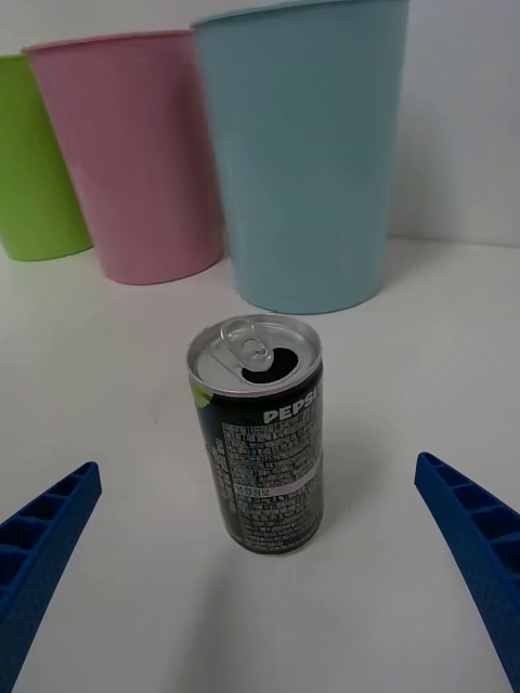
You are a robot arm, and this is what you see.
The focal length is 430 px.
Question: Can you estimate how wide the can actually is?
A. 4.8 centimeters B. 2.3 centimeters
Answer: A. 4.8 centimeters

